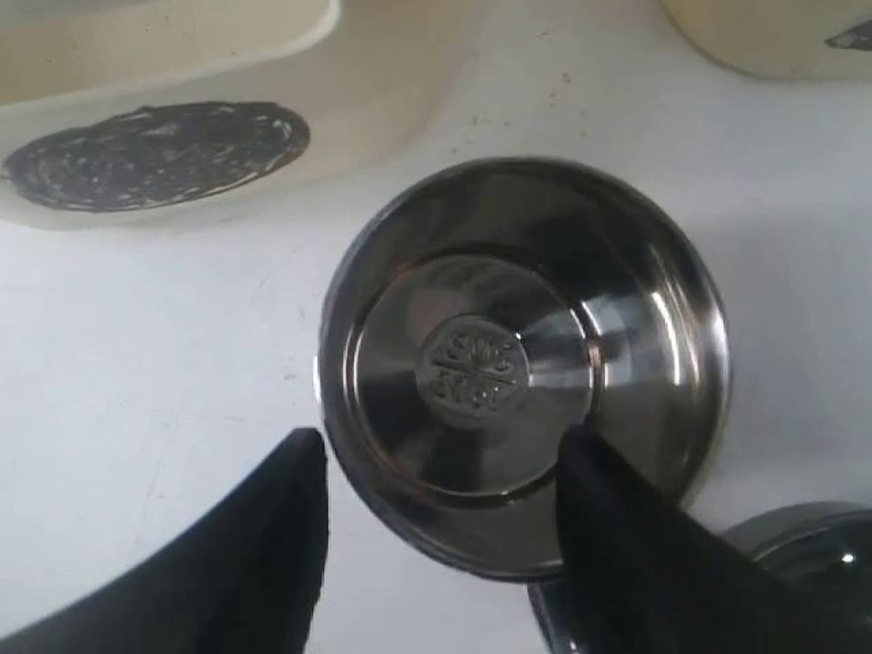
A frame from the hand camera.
What's the hand-relative offset to the steel bowl located at (x=606, y=333)? No need to be exact. 2 inches right, 0 inches up, 2 inches forward
